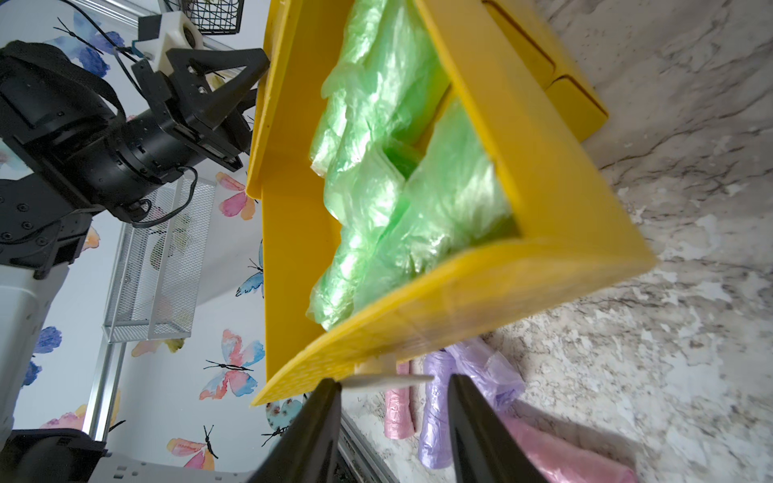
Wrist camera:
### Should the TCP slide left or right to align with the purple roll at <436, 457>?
right

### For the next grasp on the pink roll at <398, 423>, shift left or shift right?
right

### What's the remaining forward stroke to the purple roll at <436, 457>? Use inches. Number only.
3.5

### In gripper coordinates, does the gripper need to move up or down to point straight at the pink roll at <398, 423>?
down

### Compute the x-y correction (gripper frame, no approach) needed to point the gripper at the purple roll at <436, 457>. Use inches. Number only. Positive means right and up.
1.8, -8.4

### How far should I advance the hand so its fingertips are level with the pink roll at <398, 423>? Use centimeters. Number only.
14.0

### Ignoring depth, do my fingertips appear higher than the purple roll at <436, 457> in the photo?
yes

